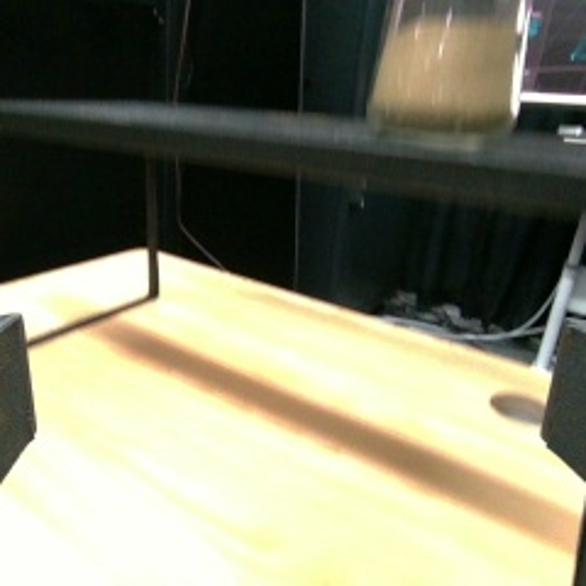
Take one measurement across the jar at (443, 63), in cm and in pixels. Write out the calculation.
Actual size ≈ 5.7 cm
Opposite edges: (379, 60), (520, 68)
Size in pixels = √((520 − 379)² + (68 − 60)²) = 141 px
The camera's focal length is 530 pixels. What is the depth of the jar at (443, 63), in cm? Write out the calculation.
Distance from the camera = focal length × actual size ÷ size in pixels = 530 × 5.7 ÷ 141 = 21.4 cm
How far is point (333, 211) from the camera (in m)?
1.470
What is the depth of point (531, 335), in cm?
173.4
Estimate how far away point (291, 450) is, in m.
0.319
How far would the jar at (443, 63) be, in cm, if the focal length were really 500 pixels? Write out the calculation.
Distance from the camera = focal length × actual size ÷ size in pixels = 500 × 5.7 ÷ 141 = 20.2 cm
